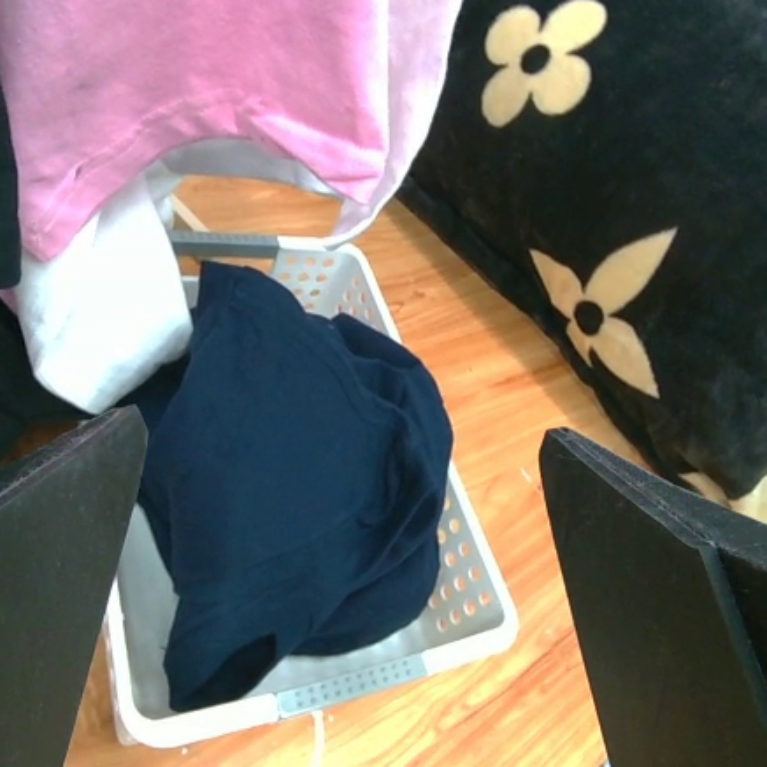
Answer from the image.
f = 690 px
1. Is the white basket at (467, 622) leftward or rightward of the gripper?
right
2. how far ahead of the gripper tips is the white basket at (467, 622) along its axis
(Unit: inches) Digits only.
2.1
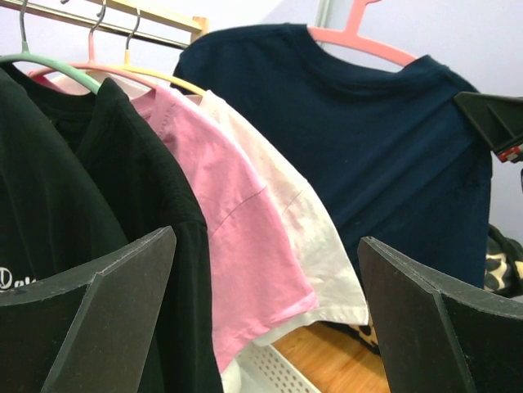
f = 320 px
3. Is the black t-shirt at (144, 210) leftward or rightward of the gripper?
left
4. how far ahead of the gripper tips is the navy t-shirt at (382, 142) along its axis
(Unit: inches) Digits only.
9.7
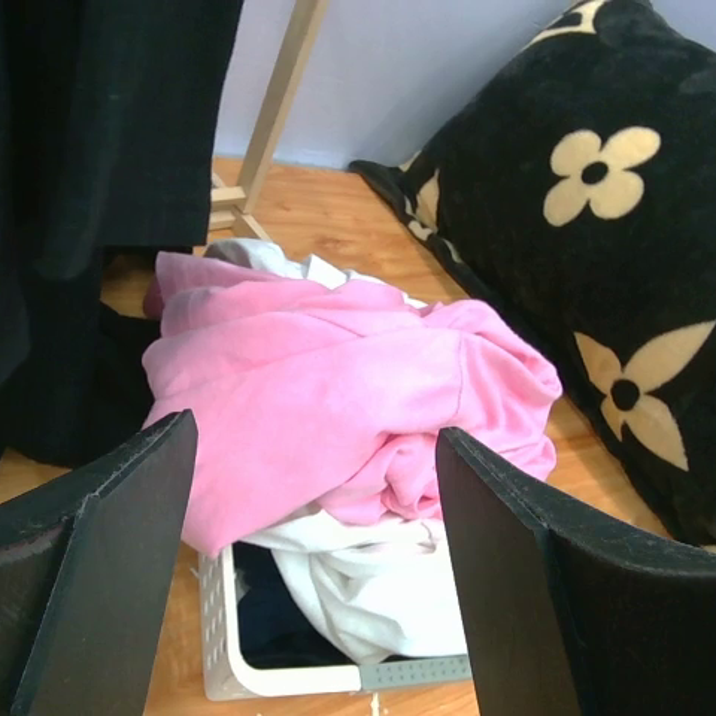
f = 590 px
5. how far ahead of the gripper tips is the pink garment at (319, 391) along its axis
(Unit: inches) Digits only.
3.3
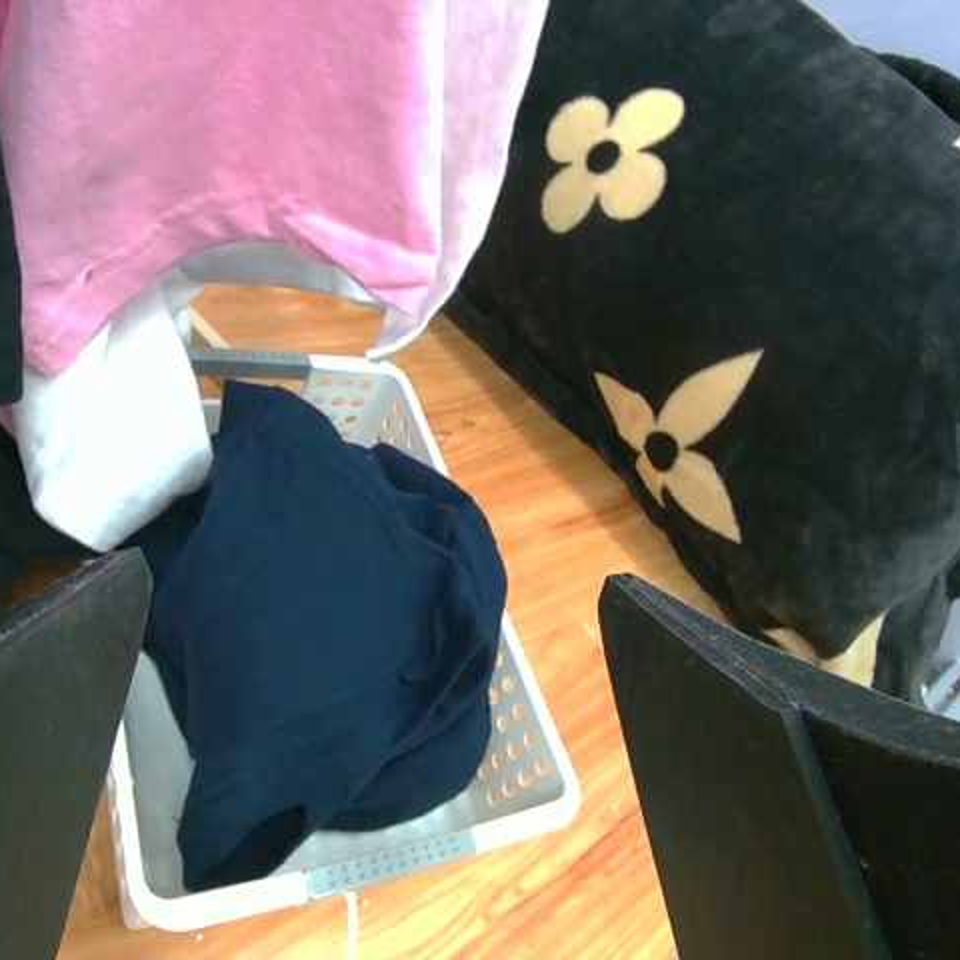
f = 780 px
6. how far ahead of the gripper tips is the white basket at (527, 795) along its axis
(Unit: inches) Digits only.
2.1
